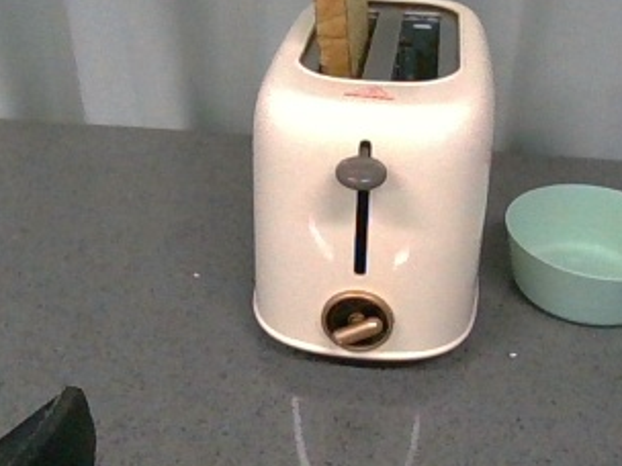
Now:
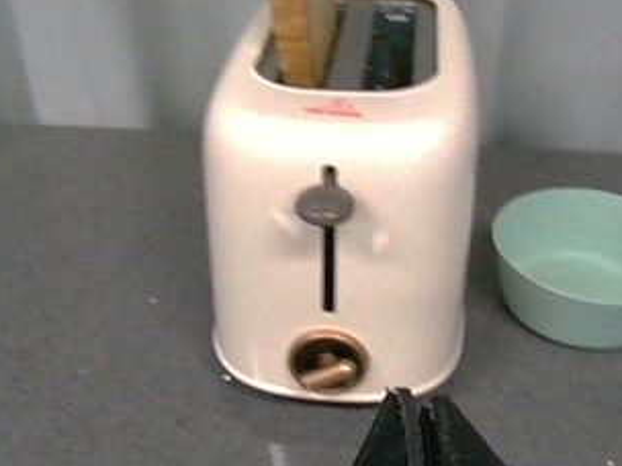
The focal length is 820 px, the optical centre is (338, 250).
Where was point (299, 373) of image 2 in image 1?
[332, 329]
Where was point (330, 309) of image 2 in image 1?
[361, 272]
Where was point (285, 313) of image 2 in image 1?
[321, 275]
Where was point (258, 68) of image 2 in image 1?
[302, 60]
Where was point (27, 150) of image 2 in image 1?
[77, 145]
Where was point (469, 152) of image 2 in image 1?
[487, 136]
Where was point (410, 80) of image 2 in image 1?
[435, 74]
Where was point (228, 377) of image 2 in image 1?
[265, 338]
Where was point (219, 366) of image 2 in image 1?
[258, 329]
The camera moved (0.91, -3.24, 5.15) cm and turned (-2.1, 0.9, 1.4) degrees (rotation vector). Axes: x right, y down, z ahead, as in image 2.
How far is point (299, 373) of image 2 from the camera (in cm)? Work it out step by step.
Match in image 1: (332, 329)
Lens distortion: small
With the camera's turn undone = (332, 329) rotated by (2.1, -0.9, -1.4) degrees = (321, 299)
Shift in y = 299 − 373 = -74 px
Pixels from centre = 299 − 250 = 49 px
Depth = (focal length × move down − pixels from centre × move ahead) ÷ shift = (820 × (-3.24) − 49 × 5.15) ÷ (-74) = (-2656.8 − 252.35) ÷ (-74) = -2909.15 ÷ (-74) = 39.3 cm
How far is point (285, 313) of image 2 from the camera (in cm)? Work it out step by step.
Match in image 1: (321, 275)
Lens distortion: small
With the camera's turn undone = (321, 275) rotated by (2.1, -0.9, -1.4) degrees = (308, 246)
Shift in y = 246 − 313 = -67 px
Pixels from centre = 246 − 250 = -4 px
Depth = (focal length × move down − pixels from centre × move ahead) ÷ shift = (820 × (-3.24) − (-4) × 5.15) ÷ (-67) = (-2656.8 − (-20.6)) ÷ (-67) = -2636.2 ÷ (-67) = 39.3 cm
